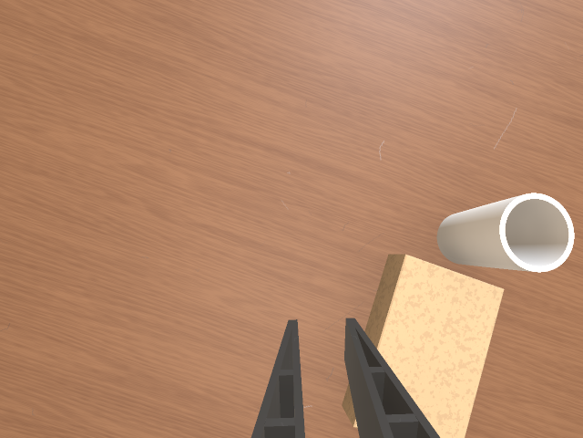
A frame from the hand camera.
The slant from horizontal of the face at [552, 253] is 89°.
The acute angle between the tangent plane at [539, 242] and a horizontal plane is 88°.
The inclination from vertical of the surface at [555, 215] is 1°.
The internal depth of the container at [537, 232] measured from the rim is 2.8 inches.
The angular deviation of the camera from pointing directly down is 7°.
